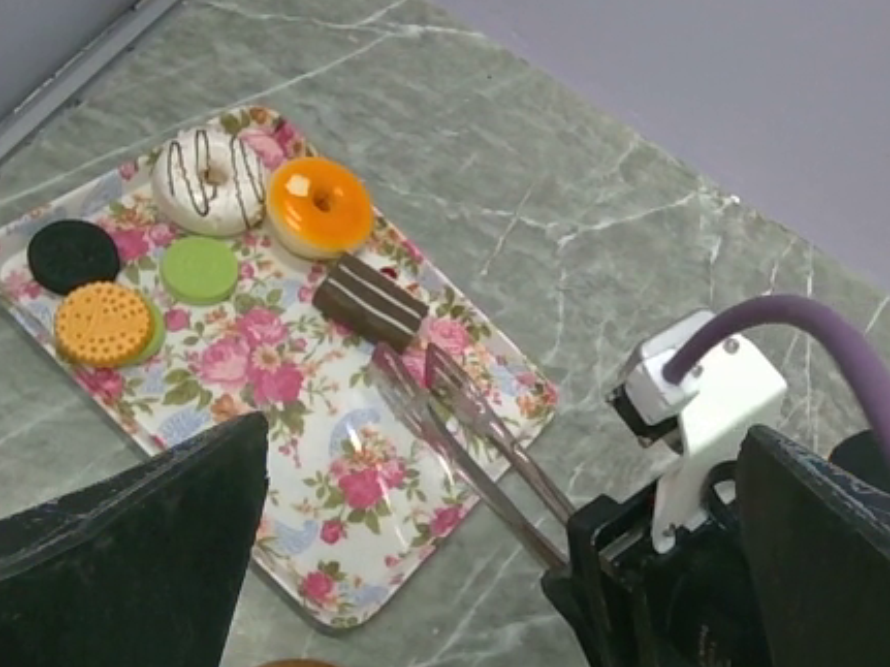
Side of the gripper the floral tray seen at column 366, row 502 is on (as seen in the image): left
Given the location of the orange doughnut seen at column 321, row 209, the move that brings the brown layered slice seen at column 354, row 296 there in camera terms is 26 mm to the left, 57 mm up and 21 mm forward.
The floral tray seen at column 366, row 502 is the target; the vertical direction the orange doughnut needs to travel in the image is down.
